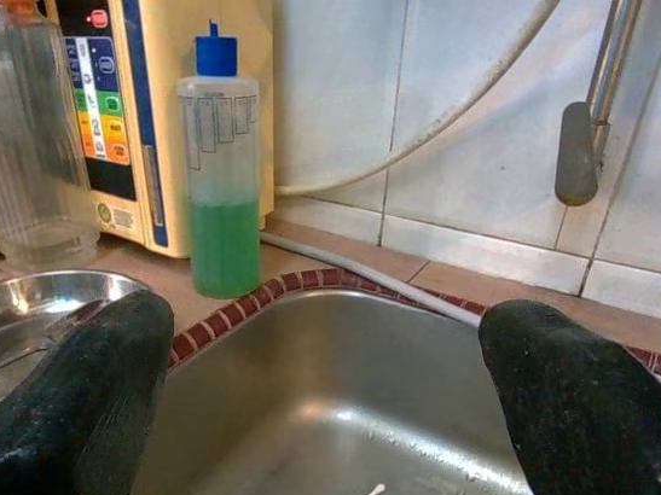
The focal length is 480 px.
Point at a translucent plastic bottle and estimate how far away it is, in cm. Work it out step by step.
Position in the image: (222, 181)
Edges: (215, 46), (232, 298)
Span in the image = sqrt((232 - 215)^2 + (298 - 46)^2) = 253 px
True span ≈ 19.2 cm
Depth = focal length * true span / span in the image = 480 * 19.2 / 253 = 36.4 cm
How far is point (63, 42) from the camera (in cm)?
40.4
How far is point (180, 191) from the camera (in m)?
0.399
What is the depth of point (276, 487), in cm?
42.0
